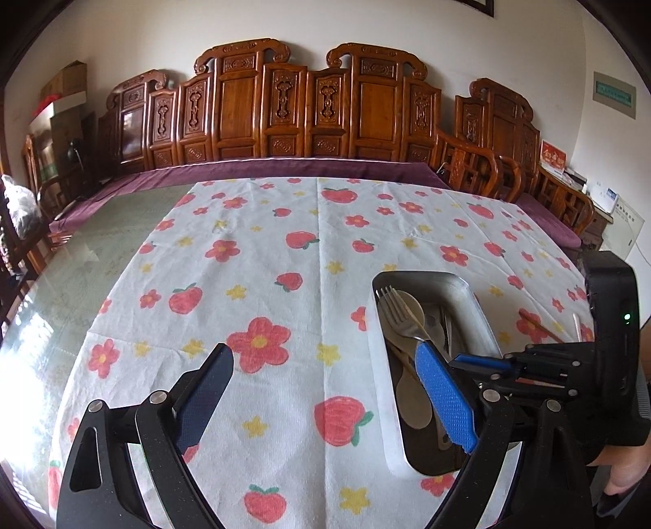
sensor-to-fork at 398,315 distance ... 0.250 m.
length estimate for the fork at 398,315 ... 0.066 m.
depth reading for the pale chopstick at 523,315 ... 0.295 m.
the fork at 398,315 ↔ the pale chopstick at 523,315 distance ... 0.235 m.
